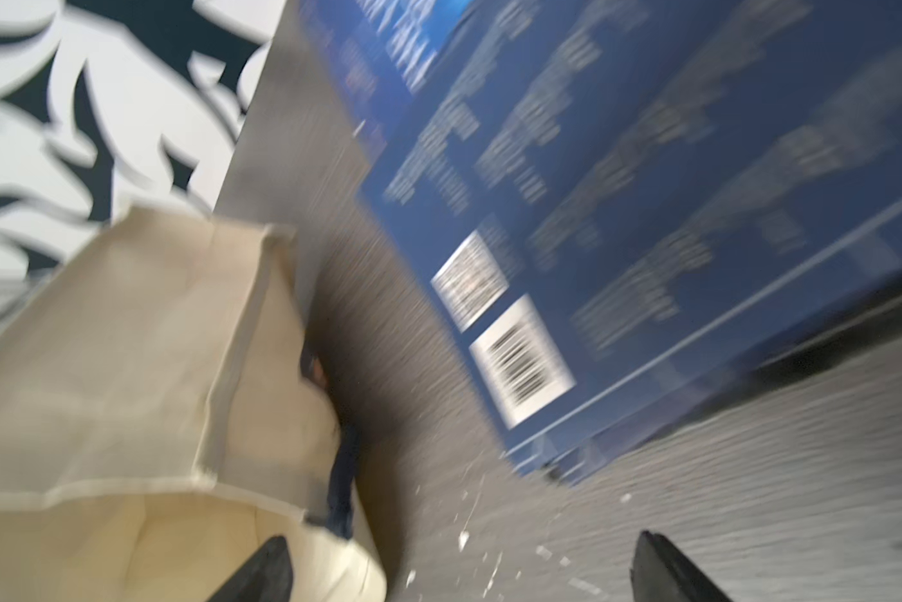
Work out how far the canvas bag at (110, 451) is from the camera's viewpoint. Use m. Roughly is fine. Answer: About 0.23m.
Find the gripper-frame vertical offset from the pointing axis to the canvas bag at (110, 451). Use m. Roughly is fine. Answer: You'd move 0.08m down.
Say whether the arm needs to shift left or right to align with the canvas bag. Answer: Looks like left.
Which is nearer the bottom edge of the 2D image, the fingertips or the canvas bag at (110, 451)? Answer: The fingertips are closer to the bottom edge than the canvas bag at (110, 451).
